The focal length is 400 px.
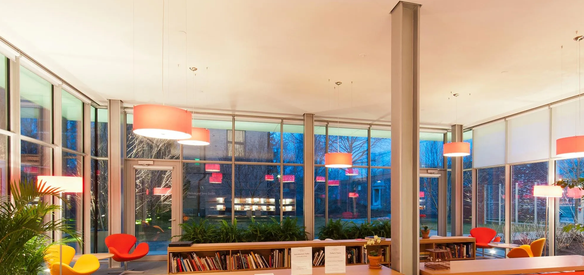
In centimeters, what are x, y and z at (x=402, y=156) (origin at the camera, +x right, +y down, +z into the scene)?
(115, 20, 402)

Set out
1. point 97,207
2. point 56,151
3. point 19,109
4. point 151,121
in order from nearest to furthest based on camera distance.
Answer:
1. point 151,121
2. point 19,109
3. point 56,151
4. point 97,207

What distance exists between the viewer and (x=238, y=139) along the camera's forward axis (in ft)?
33.7

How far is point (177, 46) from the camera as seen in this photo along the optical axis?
553cm

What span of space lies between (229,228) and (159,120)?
5271 mm

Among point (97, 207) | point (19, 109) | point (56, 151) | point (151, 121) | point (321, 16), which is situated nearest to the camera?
point (151, 121)

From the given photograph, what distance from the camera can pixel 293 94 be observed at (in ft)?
26.9

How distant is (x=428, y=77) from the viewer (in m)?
6.67

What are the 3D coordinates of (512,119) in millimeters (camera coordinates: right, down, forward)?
(5560, -454, 9580)

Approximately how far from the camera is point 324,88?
25.2 ft

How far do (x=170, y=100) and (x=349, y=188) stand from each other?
16.8 ft

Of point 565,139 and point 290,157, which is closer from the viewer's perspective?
point 565,139

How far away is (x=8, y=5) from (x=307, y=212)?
749 centimetres

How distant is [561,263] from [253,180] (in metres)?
7.07

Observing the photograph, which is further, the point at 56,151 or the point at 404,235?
the point at 56,151

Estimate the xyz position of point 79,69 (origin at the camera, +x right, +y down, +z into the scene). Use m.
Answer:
(-3.44, -1.10, 6.75)

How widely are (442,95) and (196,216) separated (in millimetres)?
6367

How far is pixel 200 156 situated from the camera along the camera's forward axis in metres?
10.1

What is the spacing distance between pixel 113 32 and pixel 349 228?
267 inches

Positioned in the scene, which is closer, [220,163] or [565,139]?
[565,139]

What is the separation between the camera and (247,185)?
10192 mm

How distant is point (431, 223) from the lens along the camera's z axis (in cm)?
1145

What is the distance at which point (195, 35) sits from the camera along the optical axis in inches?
201
